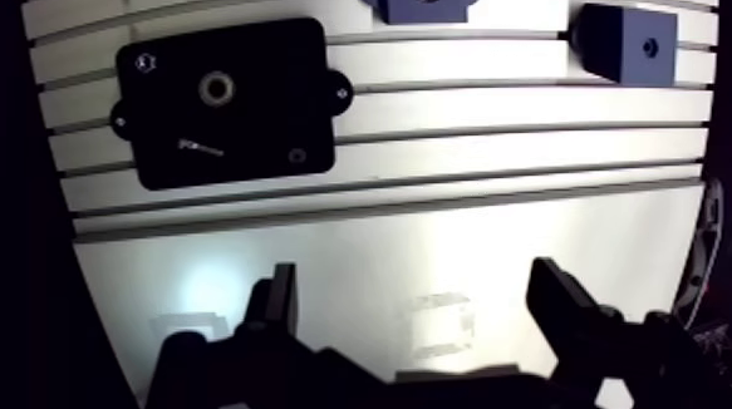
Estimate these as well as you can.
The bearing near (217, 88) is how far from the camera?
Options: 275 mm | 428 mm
428 mm
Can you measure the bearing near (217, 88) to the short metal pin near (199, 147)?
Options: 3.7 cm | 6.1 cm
6.1 cm
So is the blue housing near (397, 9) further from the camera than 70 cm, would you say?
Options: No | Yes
No
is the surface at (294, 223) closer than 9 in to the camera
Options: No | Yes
No
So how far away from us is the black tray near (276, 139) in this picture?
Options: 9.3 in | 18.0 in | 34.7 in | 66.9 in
18.0 in
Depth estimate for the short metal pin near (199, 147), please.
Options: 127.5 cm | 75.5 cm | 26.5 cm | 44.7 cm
44.7 cm
